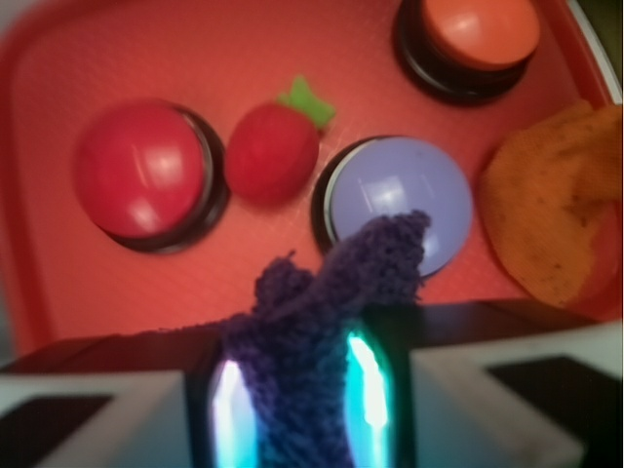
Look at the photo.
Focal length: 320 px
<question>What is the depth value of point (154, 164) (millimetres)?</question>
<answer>Around 165 mm.</answer>
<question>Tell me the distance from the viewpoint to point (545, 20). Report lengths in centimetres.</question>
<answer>Around 20.5 cm.</answer>
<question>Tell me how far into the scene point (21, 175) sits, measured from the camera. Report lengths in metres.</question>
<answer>Around 0.201 m.</answer>
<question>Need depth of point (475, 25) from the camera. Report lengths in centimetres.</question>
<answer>Around 16.8 cm.</answer>
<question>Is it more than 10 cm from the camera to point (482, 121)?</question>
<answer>Yep.</answer>
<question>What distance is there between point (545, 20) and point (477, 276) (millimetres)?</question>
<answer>Around 192 mm.</answer>
